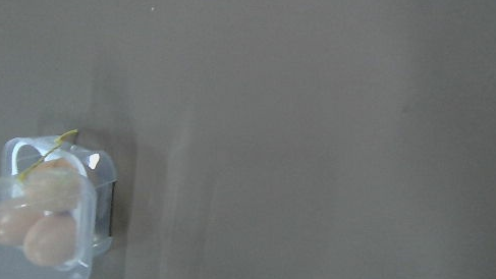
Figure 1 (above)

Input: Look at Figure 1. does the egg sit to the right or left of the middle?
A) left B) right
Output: A)
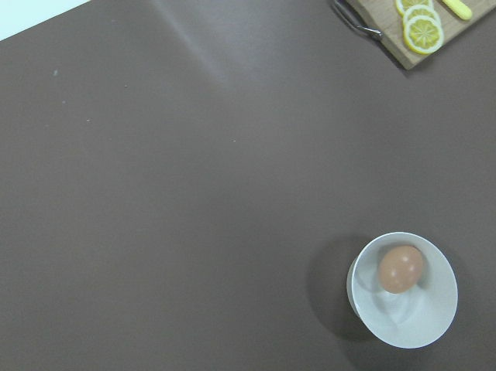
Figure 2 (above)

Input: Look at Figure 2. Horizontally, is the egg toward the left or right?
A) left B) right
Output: B)
